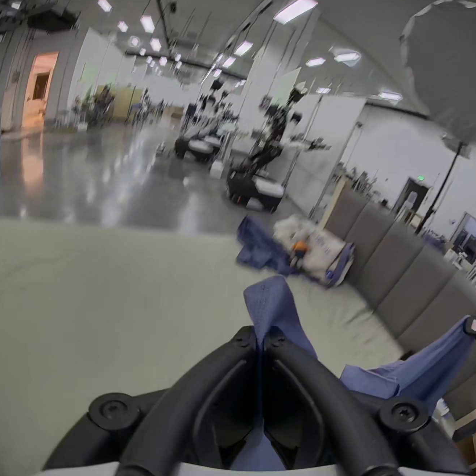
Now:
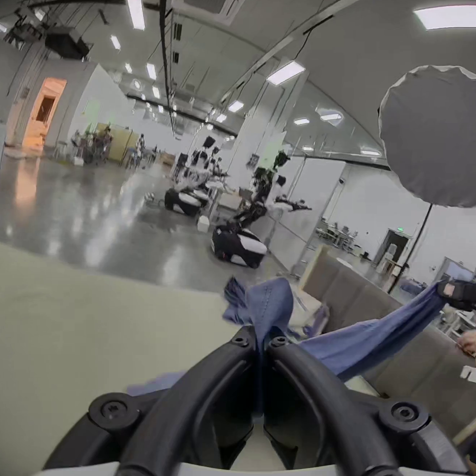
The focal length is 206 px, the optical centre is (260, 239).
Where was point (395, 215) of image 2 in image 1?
[415, 162]
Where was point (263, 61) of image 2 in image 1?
[269, 0]
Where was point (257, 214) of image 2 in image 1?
[272, 155]
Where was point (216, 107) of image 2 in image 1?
[222, 52]
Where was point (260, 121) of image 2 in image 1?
[270, 63]
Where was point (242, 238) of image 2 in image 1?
[257, 181]
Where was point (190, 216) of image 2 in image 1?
[203, 163]
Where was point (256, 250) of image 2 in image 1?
[272, 194]
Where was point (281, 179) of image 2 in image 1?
[296, 117]
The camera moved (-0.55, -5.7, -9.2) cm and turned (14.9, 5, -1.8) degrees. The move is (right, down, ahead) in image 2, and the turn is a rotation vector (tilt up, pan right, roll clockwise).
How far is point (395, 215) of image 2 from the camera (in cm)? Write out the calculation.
Match in image 1: (415, 162)
Lens distortion: too large to triangulate
Estimated depth ≈ 680.4 cm
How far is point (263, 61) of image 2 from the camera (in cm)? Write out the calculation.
Match in image 1: (269, 0)
Lens distortion: too large to triangulate
Estimated depth ≈ 397.8 cm
